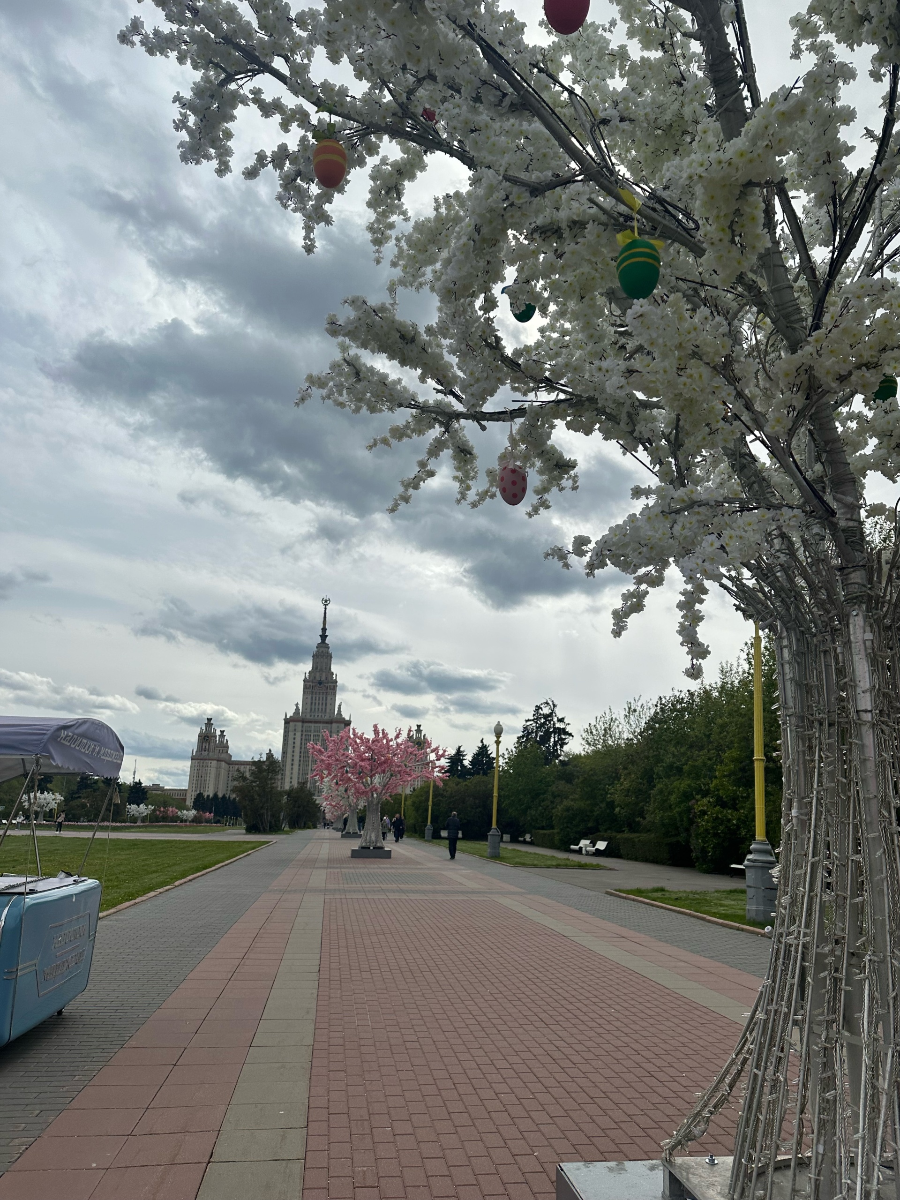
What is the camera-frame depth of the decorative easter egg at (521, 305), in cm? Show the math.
Opposite edges: (510, 284), (529, 321)
Real size across the line of sight ≈ 19.2 cm
Size in the image = √((529 − 510)² + (321 − 284)²) = 42 px
Focal length ≈ 820 px
Distance from the camera = focal length × real size / size in the image = 820 × 19.2 / 42 = 374.9 cm
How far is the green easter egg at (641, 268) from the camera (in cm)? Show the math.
Opposite edges: (638, 236), (638, 299)
Real size across the line of sight ≈ 22.3 cm
Size in the image = 299 − 236 = 63 px
Distance from the camera = focal length × real size / size in the image = 820 × 22.3 / 63 = 290.3 cm
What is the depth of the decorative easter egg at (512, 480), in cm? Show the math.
Opposite edges: (512, 460), (511, 505)
Real size across the line of sight ≈ 25.4 cm
Size in the image = √((512 − 511)² + (505 − 460)²) = 45 px
Distance from the camera = focal length × real size / size in the image = 820 × 25.4 / 45 = 462.8 cm
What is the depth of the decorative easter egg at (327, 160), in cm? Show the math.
Opposite edges: (328, 138), (328, 188)
Real size across the line of sight ≈ 22.7 cm
Size in the image = 188 − 138 = 50 px
Distance from the camera = focal length × real size / size in the image = 820 × 22.7 / 50 = 372.3 cm
